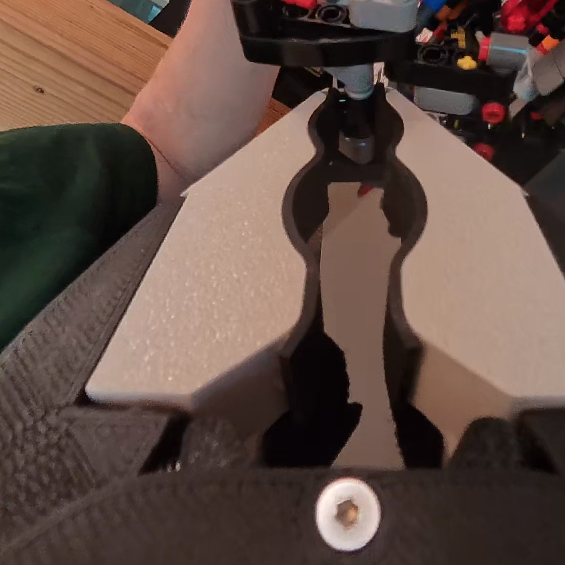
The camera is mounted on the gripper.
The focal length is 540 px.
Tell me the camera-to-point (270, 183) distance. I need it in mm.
about 97 mm
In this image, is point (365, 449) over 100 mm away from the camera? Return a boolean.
true
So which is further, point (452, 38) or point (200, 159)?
point (200, 159)
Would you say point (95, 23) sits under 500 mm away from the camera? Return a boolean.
false
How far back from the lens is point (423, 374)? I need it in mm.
about 74 mm
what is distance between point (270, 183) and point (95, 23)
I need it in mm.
about 724 mm
